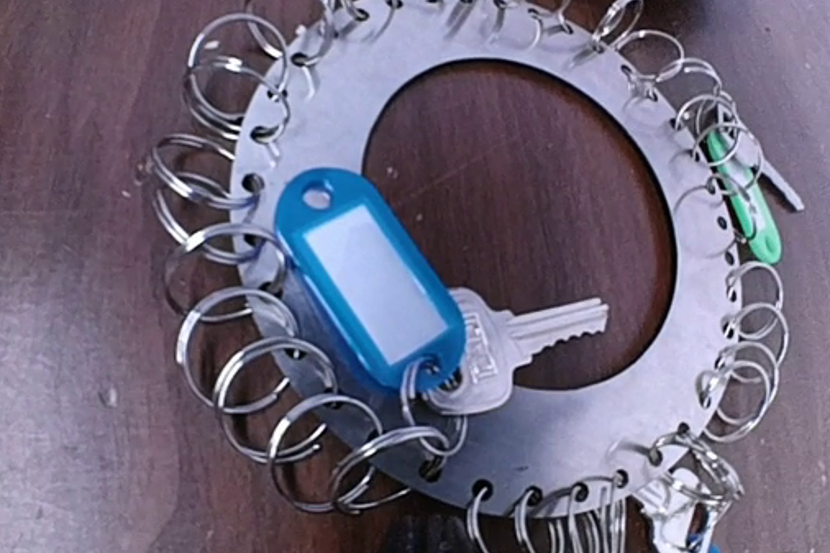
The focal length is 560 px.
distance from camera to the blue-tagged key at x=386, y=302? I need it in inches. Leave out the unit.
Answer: 4
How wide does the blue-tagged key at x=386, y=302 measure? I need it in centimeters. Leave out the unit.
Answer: 2
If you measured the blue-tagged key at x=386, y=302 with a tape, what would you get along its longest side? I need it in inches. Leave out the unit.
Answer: 2
